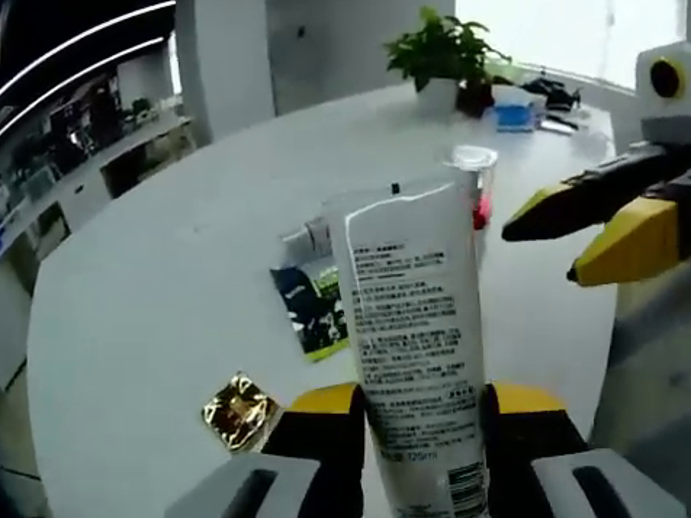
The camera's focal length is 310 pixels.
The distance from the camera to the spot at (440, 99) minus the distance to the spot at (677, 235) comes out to 79.4 cm.
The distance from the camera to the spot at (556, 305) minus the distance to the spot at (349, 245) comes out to 16.7 cm.
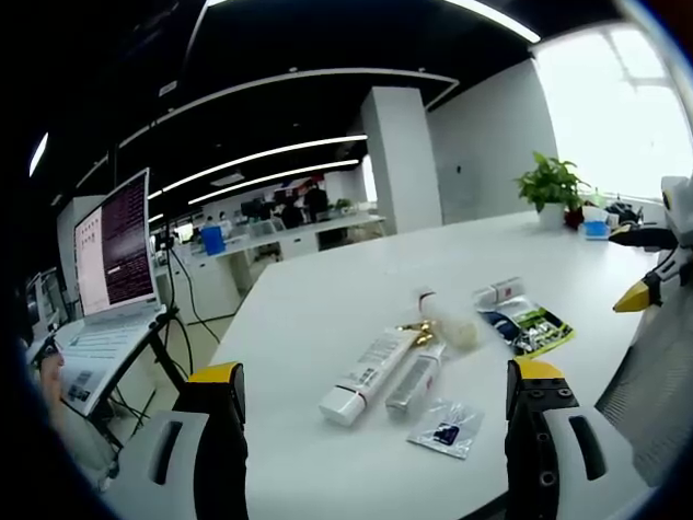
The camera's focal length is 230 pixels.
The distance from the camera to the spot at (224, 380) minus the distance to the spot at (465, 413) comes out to -9.5 cm.
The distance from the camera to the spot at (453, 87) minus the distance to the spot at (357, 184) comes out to -282.2 cm.
